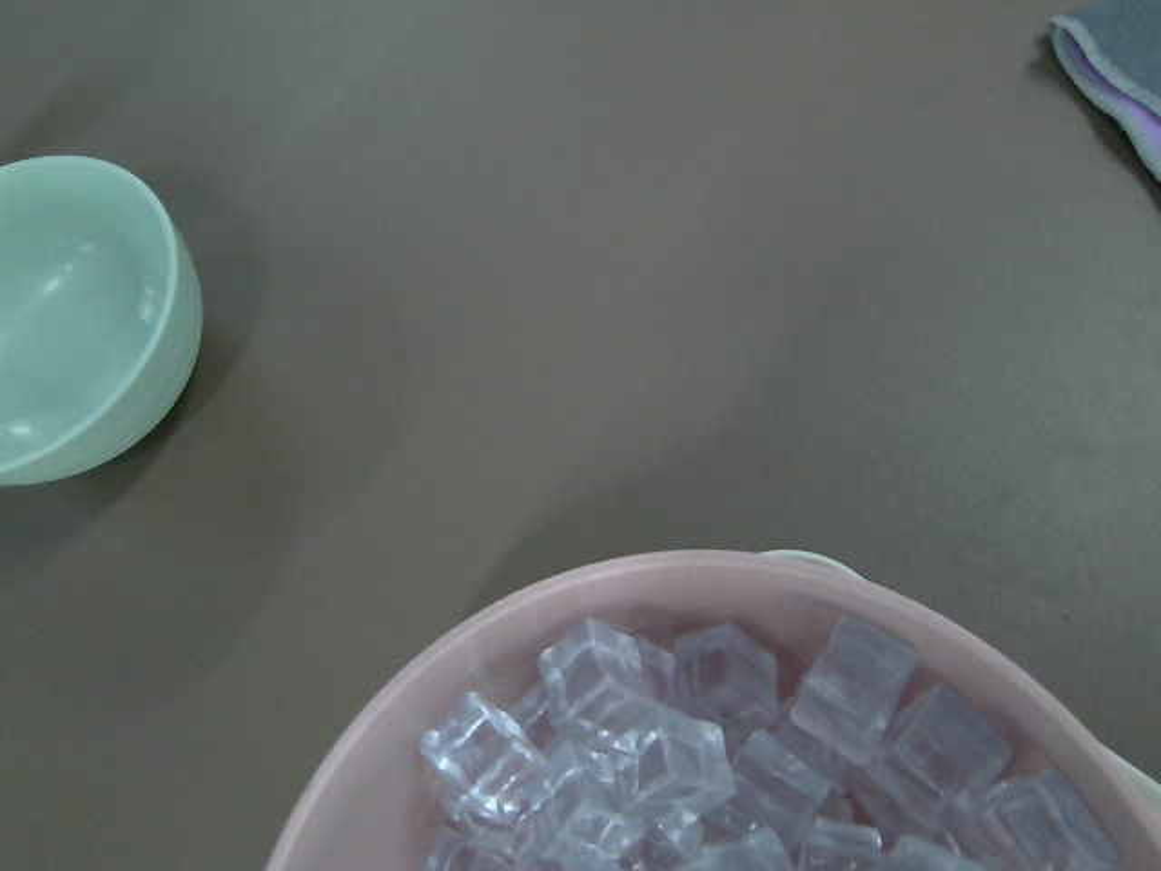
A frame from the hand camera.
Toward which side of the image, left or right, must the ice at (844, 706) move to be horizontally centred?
left

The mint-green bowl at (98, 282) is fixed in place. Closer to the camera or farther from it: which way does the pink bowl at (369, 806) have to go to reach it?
farther

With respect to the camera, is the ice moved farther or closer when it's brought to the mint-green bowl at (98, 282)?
farther

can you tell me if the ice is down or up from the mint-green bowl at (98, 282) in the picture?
down

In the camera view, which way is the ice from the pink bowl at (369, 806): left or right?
right

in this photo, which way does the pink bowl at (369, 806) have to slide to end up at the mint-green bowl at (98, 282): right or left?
left

